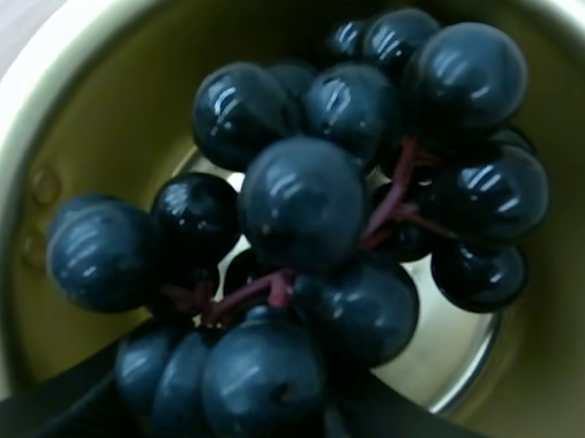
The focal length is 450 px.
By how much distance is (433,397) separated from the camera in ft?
0.501

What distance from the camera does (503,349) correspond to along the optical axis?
0.147 m

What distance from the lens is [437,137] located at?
0.273ft

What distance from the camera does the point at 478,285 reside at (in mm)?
92

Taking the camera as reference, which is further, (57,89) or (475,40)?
(57,89)

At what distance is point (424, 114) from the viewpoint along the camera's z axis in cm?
8.1

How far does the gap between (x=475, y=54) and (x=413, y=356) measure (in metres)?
0.111

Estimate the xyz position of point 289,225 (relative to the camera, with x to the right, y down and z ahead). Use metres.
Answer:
(-0.001, 0.001, 0.068)

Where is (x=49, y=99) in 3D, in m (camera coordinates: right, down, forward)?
(-0.053, -0.026, 0.095)

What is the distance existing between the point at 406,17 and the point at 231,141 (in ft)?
0.150

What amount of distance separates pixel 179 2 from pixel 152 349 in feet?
0.252

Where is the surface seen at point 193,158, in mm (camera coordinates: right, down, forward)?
(-35, -21, 157)

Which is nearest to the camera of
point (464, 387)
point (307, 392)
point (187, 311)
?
point (307, 392)

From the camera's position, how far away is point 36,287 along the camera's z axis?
0.331 ft

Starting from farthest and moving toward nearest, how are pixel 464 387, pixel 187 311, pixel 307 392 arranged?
pixel 464 387 > pixel 187 311 > pixel 307 392

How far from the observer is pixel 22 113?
93 mm

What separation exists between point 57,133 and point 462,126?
0.285 feet

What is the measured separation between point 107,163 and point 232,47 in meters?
0.047

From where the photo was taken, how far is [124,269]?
0.253 feet

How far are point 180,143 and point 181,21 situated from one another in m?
0.049

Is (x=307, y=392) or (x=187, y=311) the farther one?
(x=187, y=311)

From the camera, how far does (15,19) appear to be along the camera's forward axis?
0.173m

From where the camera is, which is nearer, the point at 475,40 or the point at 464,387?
the point at 475,40
